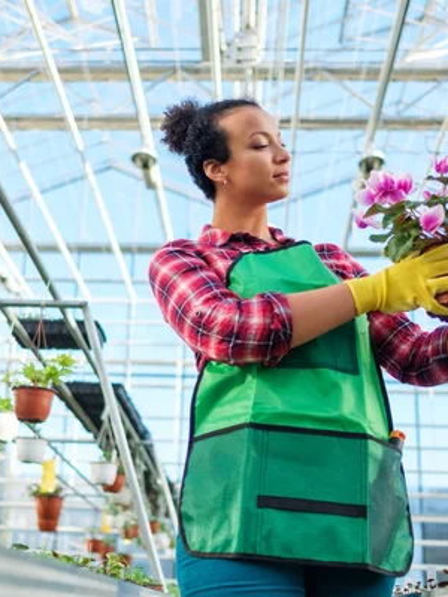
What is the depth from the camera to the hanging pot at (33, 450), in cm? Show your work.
Edges: (15, 446), (47, 446)
True size across the view ≈ 27.5 cm
Size in pixels = 47 - 15 = 32 px
Focal length ≈ 940 px
Distance from the camera = focal length · true size / size in pixels = 940 · 27.5 / 32 = 807.8 cm
